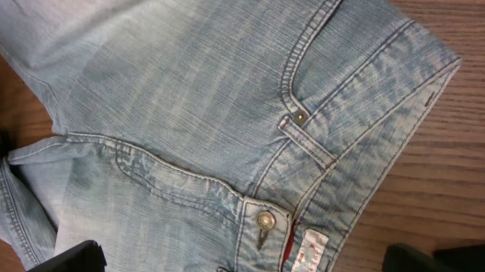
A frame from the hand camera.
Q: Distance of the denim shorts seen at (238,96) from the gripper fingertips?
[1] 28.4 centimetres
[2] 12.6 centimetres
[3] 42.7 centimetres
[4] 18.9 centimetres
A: 4
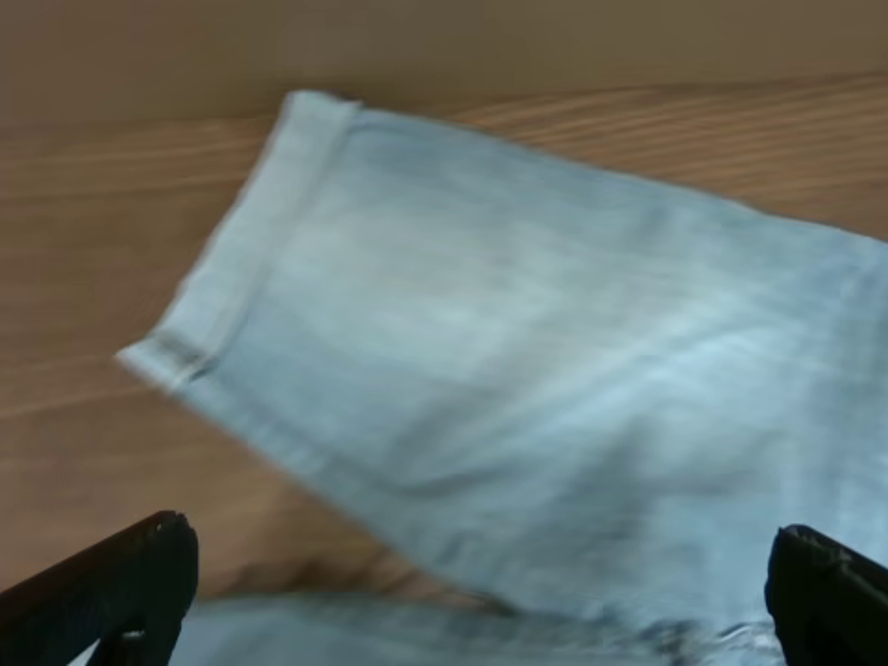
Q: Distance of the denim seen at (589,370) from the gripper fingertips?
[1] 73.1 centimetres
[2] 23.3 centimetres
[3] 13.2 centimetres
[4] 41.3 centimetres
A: 2
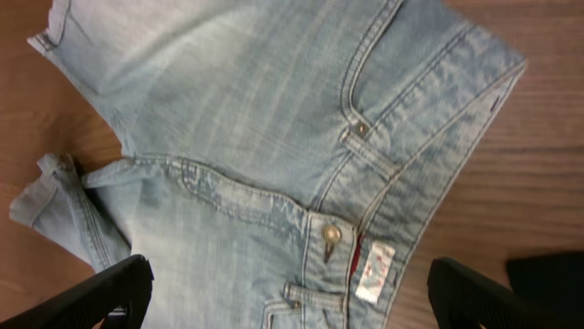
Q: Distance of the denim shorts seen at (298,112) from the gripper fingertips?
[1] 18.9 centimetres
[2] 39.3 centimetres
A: 1
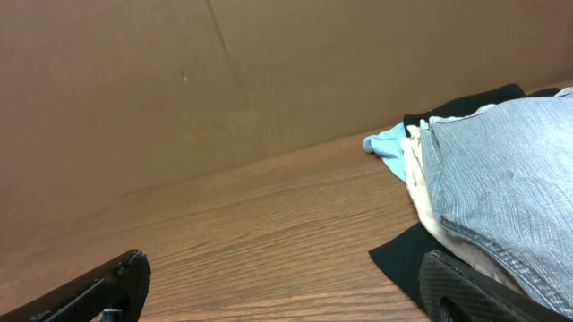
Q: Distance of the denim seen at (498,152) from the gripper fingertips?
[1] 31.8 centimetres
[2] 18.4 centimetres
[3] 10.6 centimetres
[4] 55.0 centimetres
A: 1
